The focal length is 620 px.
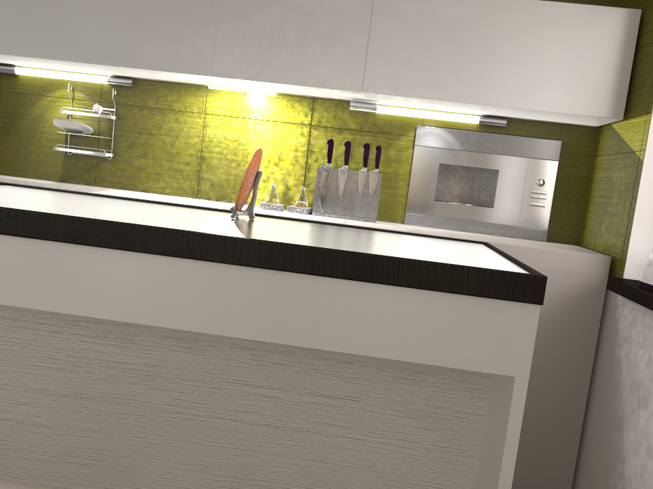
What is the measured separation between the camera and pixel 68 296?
1.22m

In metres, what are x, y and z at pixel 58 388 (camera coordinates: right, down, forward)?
(-0.64, 0.34, 1.46)

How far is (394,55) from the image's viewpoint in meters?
2.56

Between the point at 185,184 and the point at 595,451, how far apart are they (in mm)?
2146

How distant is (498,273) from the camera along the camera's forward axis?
114 cm

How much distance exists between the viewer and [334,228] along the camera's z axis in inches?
67.2

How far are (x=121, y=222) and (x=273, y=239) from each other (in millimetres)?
297

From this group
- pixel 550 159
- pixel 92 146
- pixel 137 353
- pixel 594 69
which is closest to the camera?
pixel 137 353

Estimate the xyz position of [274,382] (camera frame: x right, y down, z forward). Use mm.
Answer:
(-119, 316, 1414)

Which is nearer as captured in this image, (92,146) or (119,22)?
(119,22)

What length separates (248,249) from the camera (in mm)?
1176

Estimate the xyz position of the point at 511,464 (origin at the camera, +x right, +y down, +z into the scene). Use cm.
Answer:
(35, 42, 117)

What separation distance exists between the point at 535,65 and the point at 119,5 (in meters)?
1.76

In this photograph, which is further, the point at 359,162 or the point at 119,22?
the point at 359,162

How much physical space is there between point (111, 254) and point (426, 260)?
24.2 inches

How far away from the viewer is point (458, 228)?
2917mm

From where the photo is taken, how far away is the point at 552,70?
2508mm

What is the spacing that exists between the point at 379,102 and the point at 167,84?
3.38 ft

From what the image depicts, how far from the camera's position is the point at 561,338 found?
2.48 m

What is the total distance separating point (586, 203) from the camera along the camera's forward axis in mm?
2864

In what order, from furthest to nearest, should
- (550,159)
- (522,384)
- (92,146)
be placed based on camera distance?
(92,146), (550,159), (522,384)

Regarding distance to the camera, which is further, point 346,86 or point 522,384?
point 346,86

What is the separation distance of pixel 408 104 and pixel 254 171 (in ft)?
4.54
